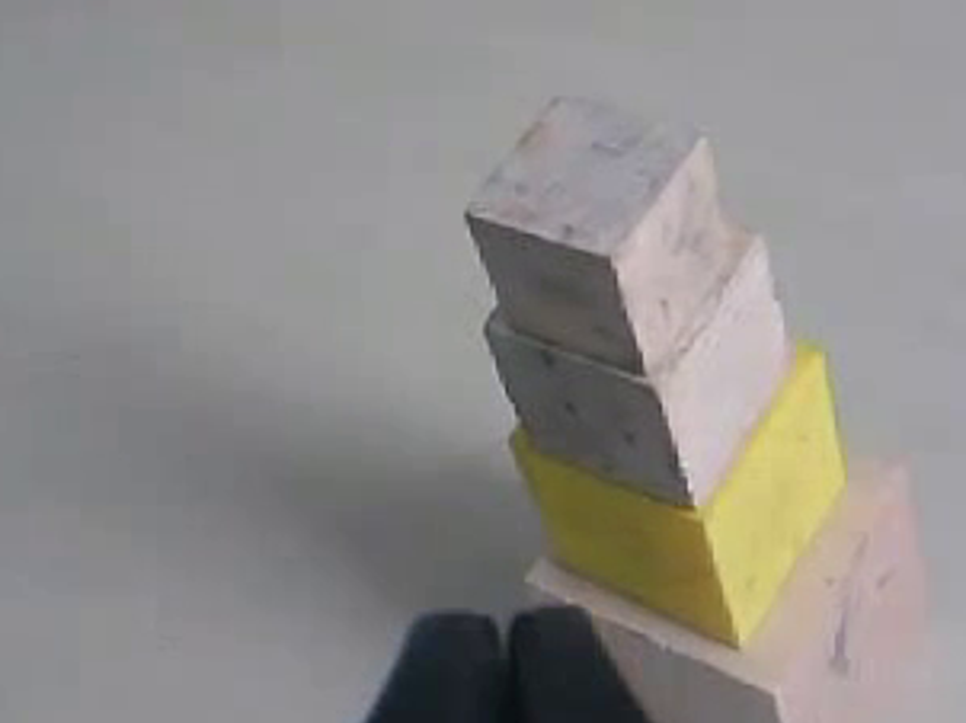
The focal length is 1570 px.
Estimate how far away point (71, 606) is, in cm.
59.5
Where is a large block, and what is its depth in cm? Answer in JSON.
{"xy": [663, 433], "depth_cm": 35.2}
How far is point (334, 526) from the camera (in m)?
0.583
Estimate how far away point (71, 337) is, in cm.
69.6
